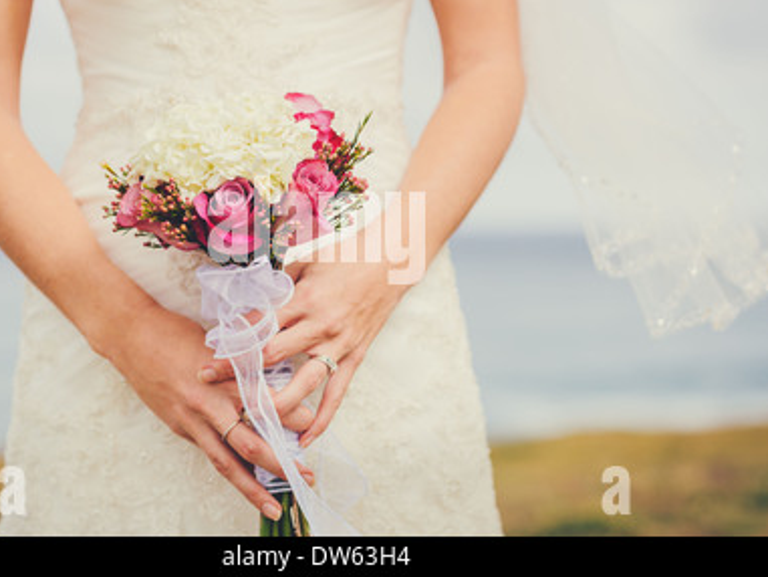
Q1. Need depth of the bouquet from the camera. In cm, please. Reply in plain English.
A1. Around 99.4cm.

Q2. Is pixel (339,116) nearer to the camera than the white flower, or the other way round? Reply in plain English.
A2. Closer: the white flower

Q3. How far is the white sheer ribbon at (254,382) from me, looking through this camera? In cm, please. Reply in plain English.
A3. 105.8cm from the camera.

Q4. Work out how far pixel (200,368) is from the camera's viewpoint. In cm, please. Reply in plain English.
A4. 108.0cm from the camera.

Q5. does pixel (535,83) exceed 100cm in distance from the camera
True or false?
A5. True

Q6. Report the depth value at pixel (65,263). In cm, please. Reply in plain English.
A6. 113.6cm or so.

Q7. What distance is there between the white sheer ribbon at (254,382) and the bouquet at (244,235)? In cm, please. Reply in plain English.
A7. Just about 12.8cm.

